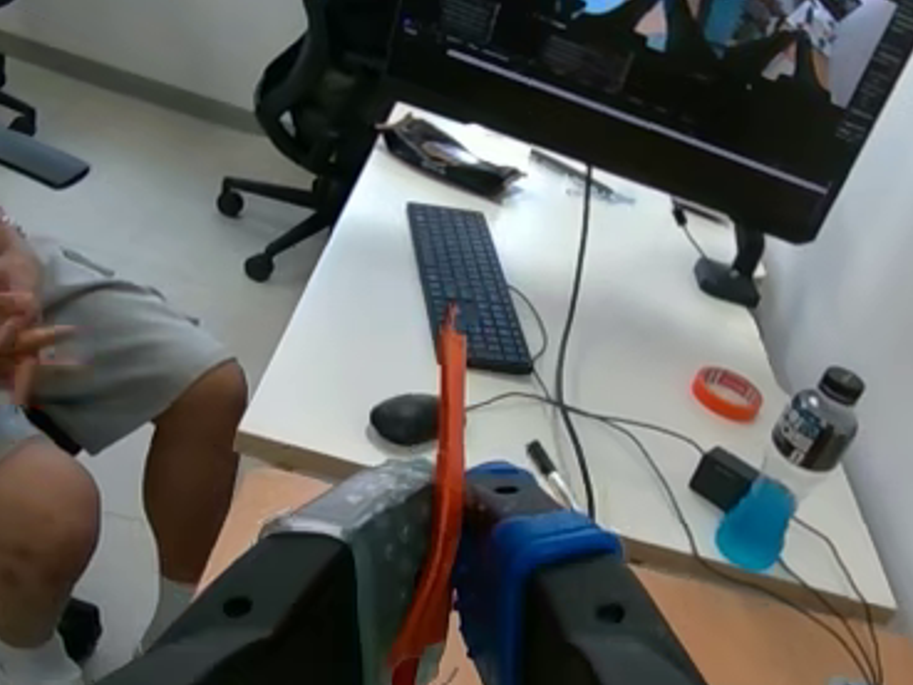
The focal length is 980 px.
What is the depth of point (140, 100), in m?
2.908
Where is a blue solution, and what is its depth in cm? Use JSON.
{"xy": [755, 527], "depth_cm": 96.3}
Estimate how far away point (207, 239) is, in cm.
242.7
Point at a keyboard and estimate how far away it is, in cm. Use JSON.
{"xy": [457, 259], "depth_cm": 125.0}
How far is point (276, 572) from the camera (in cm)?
9.5
